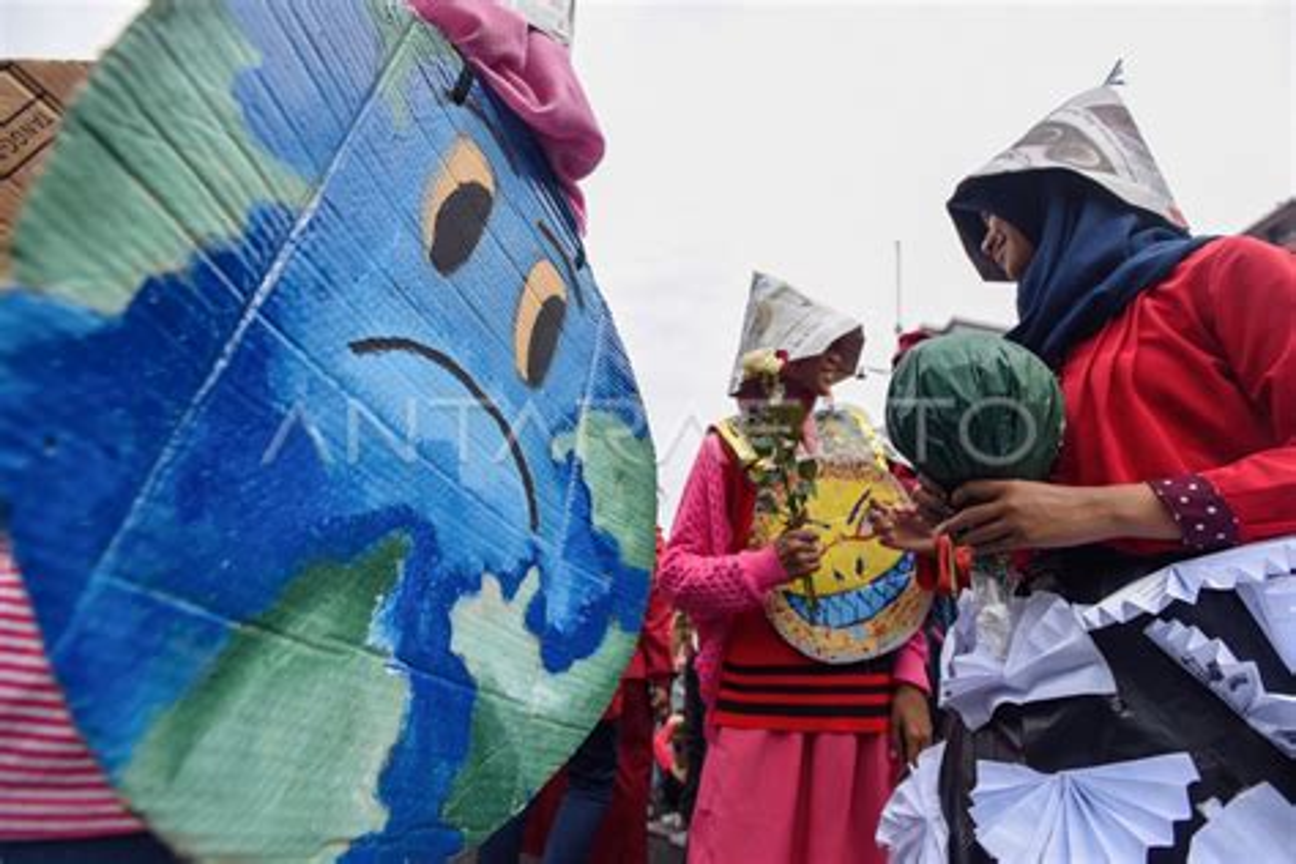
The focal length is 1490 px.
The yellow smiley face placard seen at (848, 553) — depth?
2.38 m
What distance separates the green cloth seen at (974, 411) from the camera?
1.63 m
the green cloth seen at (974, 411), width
0.20 m
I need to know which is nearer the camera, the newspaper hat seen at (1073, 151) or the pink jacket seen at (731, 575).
The newspaper hat
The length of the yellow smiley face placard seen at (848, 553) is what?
0.40 m
